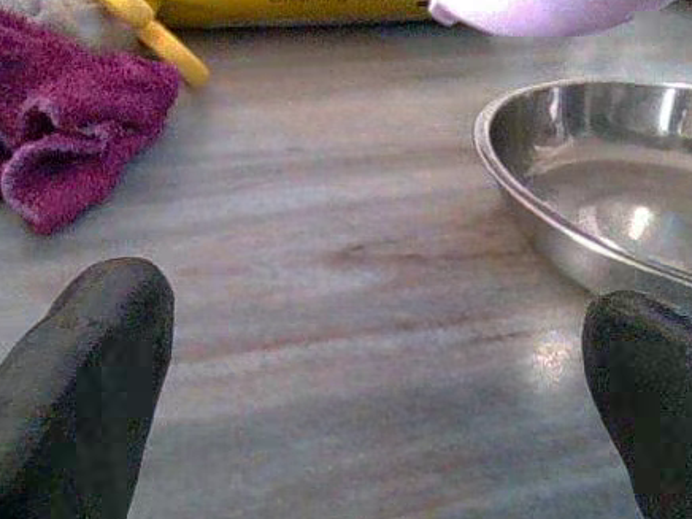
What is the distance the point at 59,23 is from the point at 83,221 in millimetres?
137

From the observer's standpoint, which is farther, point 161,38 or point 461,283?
point 161,38

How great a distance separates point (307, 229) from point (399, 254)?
0.033m

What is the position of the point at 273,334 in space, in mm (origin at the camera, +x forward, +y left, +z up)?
(171, 20, -20)

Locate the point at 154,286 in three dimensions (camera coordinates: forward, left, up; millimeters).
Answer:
(92, 28, -4)

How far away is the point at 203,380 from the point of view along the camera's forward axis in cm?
15.6

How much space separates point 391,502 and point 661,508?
6.2 centimetres

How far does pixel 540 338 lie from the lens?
0.573 feet

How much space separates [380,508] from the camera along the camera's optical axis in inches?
5.11

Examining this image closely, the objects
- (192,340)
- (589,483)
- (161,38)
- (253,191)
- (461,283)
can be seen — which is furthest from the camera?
(161,38)

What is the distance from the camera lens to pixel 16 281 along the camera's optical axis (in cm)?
18.4

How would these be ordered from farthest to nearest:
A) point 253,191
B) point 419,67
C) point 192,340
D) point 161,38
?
point 419,67, point 161,38, point 253,191, point 192,340

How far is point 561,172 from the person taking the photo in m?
0.236

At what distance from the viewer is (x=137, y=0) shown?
258 mm

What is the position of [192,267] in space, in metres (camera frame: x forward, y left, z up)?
(0.194, 0.047, -0.002)

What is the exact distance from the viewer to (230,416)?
14.7cm

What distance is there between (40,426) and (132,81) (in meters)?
0.198

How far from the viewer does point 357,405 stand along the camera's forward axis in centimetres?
15.2

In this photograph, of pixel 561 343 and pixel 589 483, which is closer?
pixel 589 483

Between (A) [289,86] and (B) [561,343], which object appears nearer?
(B) [561,343]

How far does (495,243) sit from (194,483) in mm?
125

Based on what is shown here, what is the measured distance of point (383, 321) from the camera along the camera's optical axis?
178mm

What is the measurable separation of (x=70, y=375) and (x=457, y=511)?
0.091 meters
